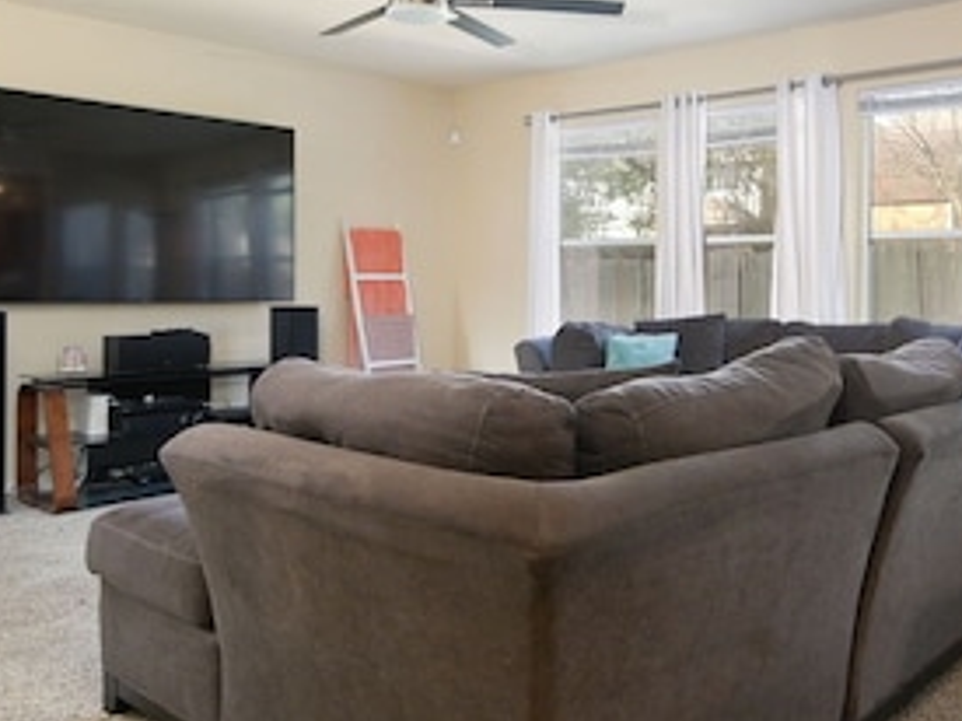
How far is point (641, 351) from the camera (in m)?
5.037
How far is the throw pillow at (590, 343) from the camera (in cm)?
522.7
